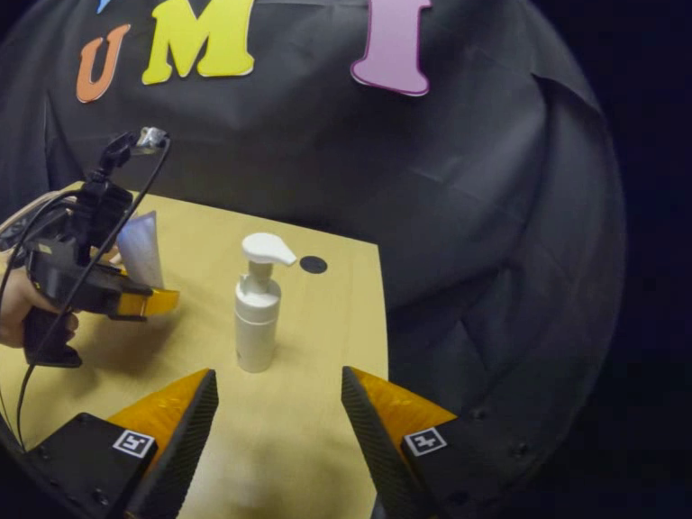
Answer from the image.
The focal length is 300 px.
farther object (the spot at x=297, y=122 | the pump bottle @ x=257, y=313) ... the spot at x=297, y=122
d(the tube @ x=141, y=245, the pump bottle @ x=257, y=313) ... 14.8 cm
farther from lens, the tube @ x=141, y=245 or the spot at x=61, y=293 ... the tube @ x=141, y=245
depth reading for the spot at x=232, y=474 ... 21.4 cm
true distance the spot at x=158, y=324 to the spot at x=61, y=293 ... 23.8 cm
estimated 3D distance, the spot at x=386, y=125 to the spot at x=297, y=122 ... 19.7 cm
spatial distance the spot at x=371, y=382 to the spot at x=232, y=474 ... 23.7 cm
